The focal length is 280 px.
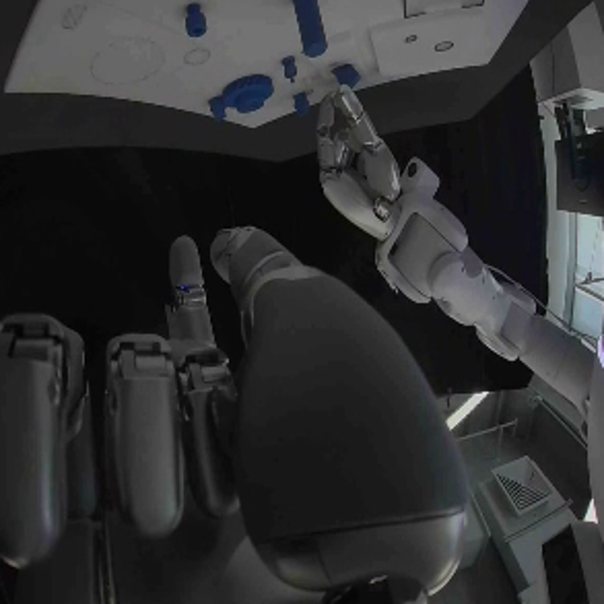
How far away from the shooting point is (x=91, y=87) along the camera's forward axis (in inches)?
6.69

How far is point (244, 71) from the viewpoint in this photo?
25.4cm

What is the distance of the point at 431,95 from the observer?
0.445 meters

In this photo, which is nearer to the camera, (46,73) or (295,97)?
(46,73)

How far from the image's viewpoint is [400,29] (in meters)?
0.215

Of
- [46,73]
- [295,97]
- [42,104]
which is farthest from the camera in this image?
[295,97]

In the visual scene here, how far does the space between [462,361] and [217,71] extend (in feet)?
4.847

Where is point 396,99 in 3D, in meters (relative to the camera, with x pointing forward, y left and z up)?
(0.457, -0.186, 0.296)

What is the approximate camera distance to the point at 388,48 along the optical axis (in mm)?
249

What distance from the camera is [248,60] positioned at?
235 mm

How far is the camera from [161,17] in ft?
0.396

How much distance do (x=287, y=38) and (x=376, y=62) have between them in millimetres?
131

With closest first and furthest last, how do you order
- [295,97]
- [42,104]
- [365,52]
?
[42,104]
[365,52]
[295,97]

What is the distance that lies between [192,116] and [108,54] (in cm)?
19.3

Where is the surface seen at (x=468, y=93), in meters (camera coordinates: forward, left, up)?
(0.431, -0.330, 0.311)

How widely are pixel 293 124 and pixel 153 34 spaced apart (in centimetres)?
39.4

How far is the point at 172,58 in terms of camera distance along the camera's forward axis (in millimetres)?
187

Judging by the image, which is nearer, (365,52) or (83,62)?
(83,62)

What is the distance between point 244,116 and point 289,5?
251 millimetres

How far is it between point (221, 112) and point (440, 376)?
141.9cm

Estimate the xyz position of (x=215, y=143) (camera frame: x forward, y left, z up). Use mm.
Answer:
(483, 159, 249)

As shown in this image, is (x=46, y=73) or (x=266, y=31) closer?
(x=46, y=73)

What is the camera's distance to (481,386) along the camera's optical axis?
1.377 metres
